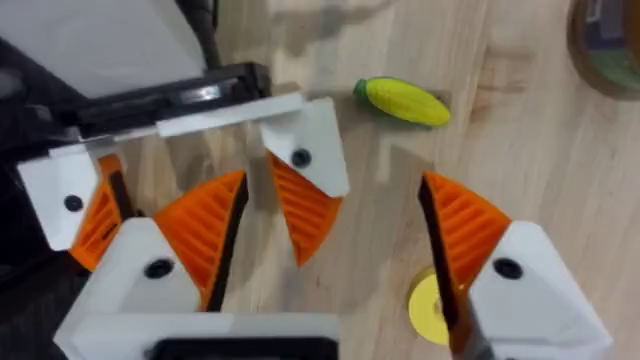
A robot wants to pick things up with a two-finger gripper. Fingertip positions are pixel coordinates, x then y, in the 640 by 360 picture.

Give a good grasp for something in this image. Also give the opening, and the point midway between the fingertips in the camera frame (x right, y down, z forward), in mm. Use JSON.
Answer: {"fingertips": [[391, 127], [410, 72]], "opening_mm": 54, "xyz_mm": [74, -71, 354]}

